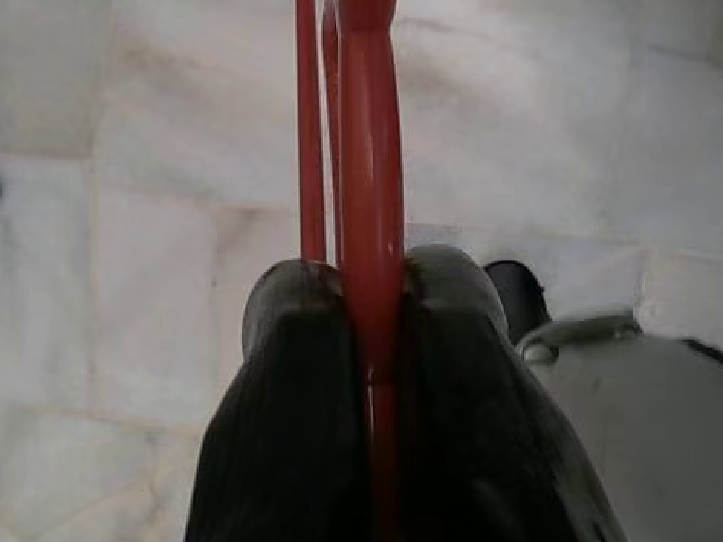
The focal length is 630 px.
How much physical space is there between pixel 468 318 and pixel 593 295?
588 millimetres

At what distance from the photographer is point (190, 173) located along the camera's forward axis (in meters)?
0.663

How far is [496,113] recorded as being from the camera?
24.37 inches

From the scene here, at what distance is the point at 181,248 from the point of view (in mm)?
659

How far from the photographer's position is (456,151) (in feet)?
2.052

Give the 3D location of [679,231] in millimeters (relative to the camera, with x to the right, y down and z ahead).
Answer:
(308, -39, 614)

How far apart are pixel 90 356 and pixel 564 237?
528 millimetres

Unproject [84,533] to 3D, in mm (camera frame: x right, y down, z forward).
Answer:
(-322, 306, 705)

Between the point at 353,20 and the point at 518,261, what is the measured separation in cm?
57.5

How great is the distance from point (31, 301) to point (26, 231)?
8.2cm

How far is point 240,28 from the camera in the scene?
0.638m

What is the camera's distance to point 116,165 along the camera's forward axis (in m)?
0.672

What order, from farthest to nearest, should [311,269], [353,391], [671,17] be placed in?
[671,17]
[311,269]
[353,391]

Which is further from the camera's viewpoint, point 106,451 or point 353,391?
point 106,451

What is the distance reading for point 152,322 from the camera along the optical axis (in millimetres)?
672

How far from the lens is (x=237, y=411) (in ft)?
0.211

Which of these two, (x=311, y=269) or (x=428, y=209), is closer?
(x=311, y=269)
